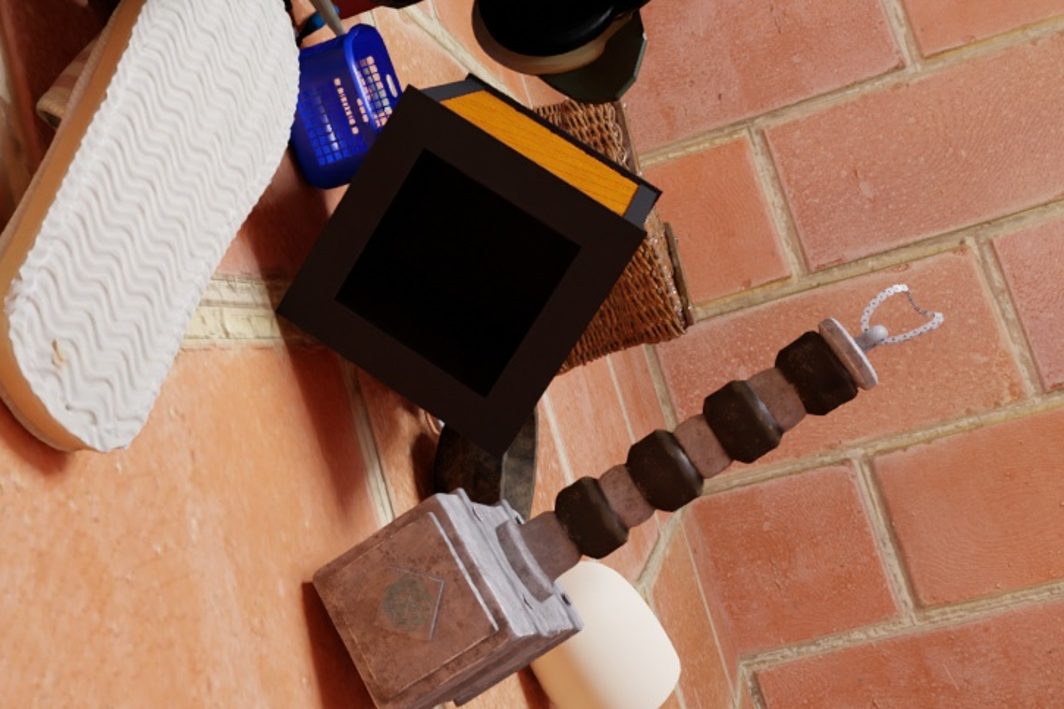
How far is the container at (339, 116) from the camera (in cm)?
85.8
